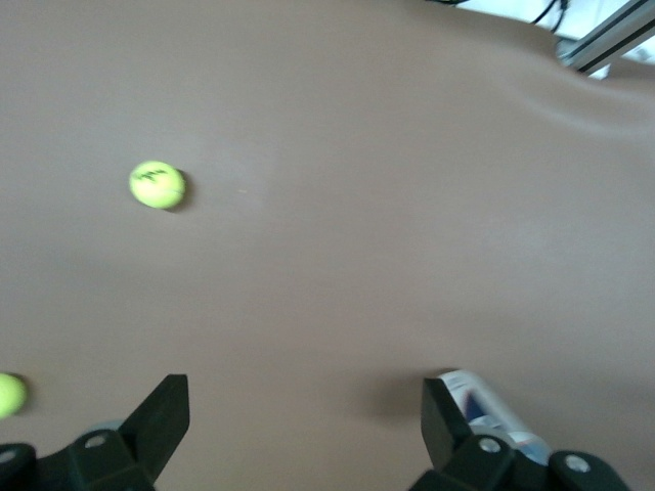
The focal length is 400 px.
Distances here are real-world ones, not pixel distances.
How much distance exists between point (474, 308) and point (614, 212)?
264mm

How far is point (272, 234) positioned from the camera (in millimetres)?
625

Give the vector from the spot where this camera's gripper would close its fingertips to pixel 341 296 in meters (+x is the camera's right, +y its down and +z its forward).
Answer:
(0.027, 0.011, 0.462)

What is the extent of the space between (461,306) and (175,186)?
18.65 inches

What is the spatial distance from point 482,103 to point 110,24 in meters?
0.595

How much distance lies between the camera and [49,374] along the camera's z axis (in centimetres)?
64.3

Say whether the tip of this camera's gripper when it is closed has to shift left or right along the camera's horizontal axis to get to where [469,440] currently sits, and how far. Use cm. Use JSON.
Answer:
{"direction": "right", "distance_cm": 4.7}

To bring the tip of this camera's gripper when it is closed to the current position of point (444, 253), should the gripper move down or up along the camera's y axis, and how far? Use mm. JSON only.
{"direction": "up", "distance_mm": 57}

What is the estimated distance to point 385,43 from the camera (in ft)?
1.994

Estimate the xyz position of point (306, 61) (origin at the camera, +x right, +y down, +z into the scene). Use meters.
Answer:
(-0.037, -0.292, 0.612)

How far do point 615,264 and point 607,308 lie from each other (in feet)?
0.231

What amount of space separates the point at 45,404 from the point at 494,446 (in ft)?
2.537

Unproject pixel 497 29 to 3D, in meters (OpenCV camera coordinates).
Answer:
(0.256, -0.339, 0.603)

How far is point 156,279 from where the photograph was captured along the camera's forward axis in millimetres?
632

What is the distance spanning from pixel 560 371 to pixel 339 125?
0.523 m

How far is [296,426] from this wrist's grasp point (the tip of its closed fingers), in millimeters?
524

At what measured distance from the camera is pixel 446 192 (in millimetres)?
616

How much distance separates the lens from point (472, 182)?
2.015 feet

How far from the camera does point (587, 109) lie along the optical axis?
0.605 meters

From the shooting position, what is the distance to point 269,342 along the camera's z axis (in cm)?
63.2

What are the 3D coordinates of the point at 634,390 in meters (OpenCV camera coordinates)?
(0.481, 0.223, 0.623)

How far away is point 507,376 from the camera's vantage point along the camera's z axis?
626mm
